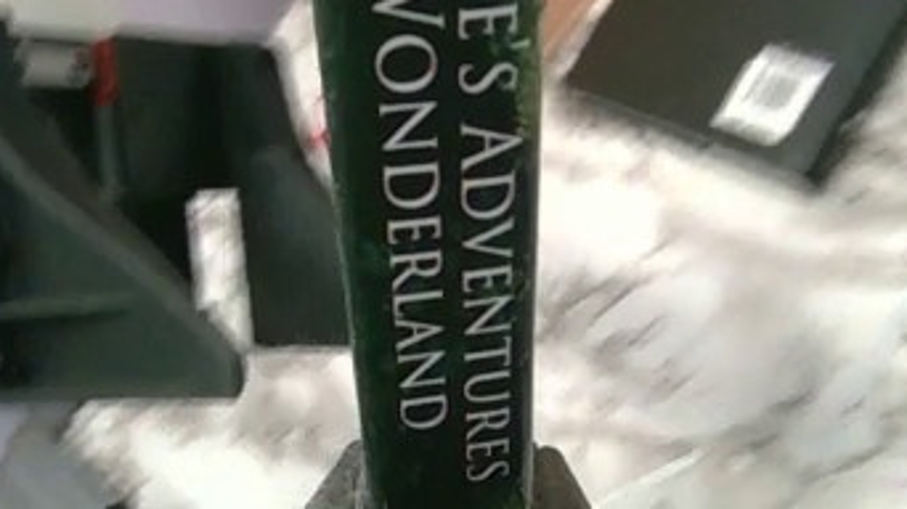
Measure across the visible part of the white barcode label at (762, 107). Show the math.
Physical size ≈ 4.1 cm
Opposite edges: (743, 138), (798, 51)
Apparent size = √((798 − 743)² + (138 − 51)²) = 103 px
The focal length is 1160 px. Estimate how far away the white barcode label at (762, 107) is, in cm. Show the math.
Depth = focal length × physical size / apparent size = 1160 × 4.1 / 103 = 46.2 cm
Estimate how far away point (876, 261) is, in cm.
42.2
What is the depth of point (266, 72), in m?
0.369
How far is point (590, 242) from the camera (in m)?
0.521
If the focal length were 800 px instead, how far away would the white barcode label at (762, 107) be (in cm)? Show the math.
Depth = focal length × physical size / apparent size = 800 × 4.1 / 103 = 31.8 cm
